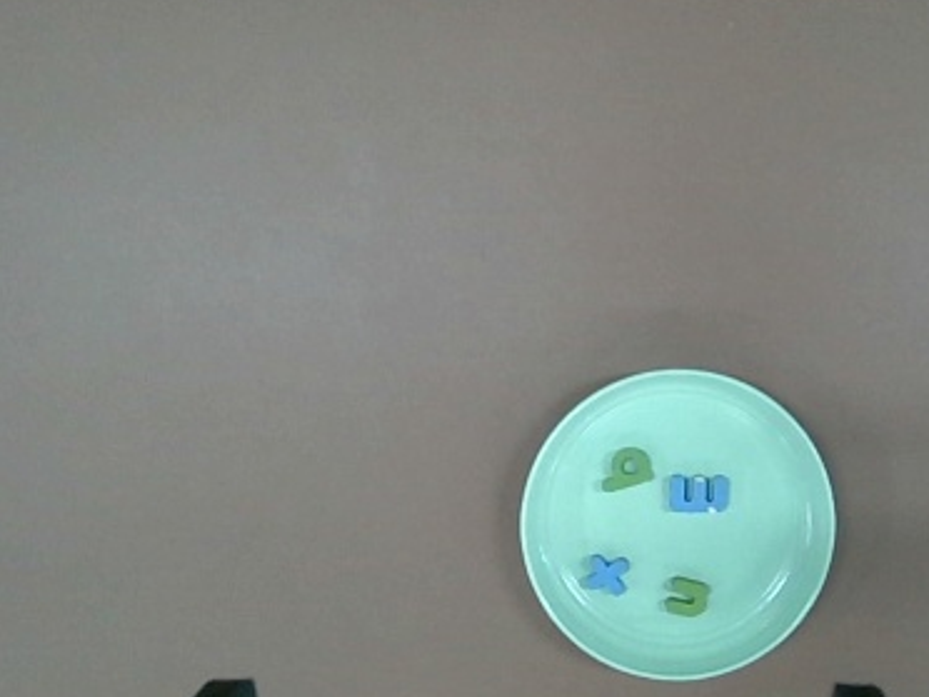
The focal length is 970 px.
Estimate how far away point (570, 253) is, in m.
0.633
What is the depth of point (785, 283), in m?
0.636
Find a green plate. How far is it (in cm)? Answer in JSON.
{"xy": [678, 518], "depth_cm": 63.5}
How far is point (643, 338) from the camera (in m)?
0.636
